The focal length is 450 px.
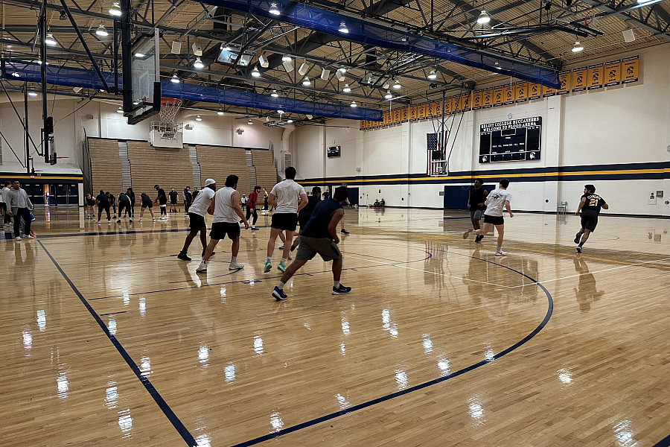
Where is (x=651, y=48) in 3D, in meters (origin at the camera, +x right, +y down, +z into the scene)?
(16.13, -8.91, 22.92)

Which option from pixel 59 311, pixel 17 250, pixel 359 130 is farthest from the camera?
pixel 359 130

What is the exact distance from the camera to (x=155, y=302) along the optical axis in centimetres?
569

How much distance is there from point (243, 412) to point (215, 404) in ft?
0.74

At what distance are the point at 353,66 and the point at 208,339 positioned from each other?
21.5 meters

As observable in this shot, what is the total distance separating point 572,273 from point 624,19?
15.3 metres

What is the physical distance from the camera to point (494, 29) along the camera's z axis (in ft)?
60.5

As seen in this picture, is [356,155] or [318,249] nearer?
[318,249]

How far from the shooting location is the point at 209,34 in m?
21.5

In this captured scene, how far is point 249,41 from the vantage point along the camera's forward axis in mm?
19672

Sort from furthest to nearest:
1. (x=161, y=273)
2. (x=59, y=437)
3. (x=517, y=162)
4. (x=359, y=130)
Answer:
1. (x=359, y=130)
2. (x=517, y=162)
3. (x=161, y=273)
4. (x=59, y=437)

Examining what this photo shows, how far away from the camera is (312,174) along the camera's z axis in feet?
151

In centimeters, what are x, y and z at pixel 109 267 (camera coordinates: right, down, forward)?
(-417, 82, 830)

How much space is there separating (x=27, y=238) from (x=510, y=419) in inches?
596

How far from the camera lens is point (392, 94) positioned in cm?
3353

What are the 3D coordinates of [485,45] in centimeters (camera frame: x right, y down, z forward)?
(690, -820, 2066)

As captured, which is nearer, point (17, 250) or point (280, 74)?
point (17, 250)

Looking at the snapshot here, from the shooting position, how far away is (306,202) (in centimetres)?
788

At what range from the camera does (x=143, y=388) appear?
3176mm

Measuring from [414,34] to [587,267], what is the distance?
1330cm

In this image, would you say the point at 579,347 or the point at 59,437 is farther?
the point at 579,347

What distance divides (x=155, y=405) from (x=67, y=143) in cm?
3899

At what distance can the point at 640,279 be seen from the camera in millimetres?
7195
